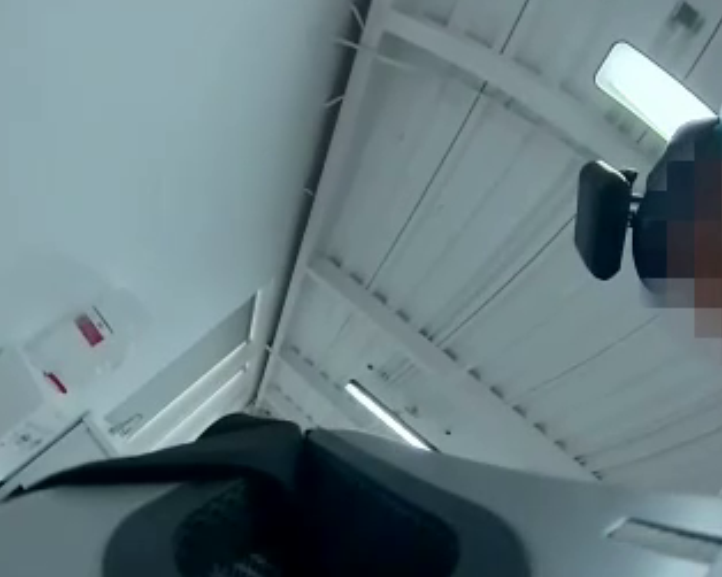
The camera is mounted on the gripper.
Can you tell me whether the surface at (x=17, y=408) or the surface at (x=109, y=316) is closer to the camera?
The surface at (x=17, y=408)
Does the surface at (x=118, y=116) or the surface at (x=493, y=208) sit farther from the camera?
The surface at (x=493, y=208)
What is the distance between the camera and the surface at (x=546, y=166)?
1.67 m
How far does the camera sit from the surface at (x=559, y=113)?
1.33 m
Depth of the surface at (x=426, y=410) from the viewer?
3.59 m
